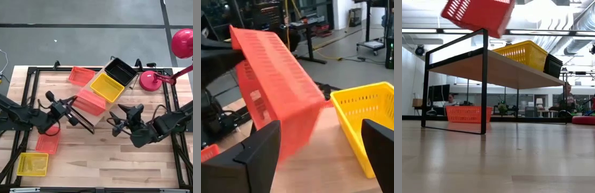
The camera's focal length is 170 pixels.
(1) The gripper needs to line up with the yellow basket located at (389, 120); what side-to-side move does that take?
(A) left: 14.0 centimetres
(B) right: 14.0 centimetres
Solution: (B) right: 14.0 centimetres
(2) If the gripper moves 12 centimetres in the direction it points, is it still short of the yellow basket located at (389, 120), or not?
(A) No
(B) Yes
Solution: (B) Yes
